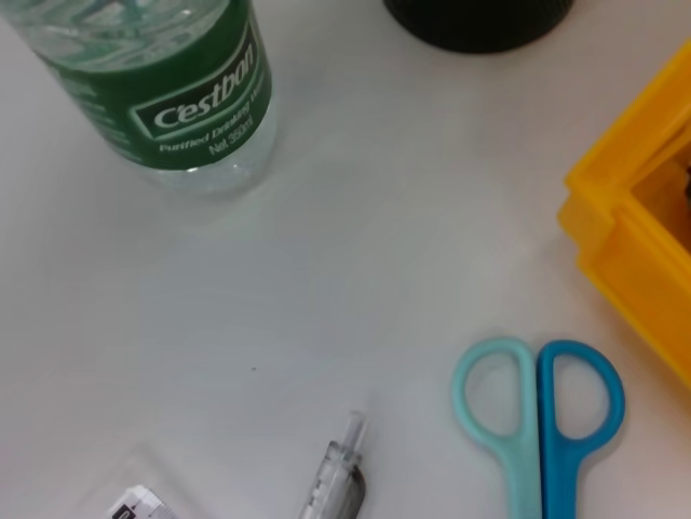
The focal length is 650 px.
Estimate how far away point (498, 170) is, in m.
0.238
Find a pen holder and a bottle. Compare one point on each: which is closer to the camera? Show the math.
Pen holder: at (461, 26), depth ≈ 24.1 cm
Bottle: at (168, 76), depth ≈ 16.7 cm
Comparison: 16.7 < 24.1
Answer: bottle
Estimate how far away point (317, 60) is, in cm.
25.5
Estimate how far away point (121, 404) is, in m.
0.215
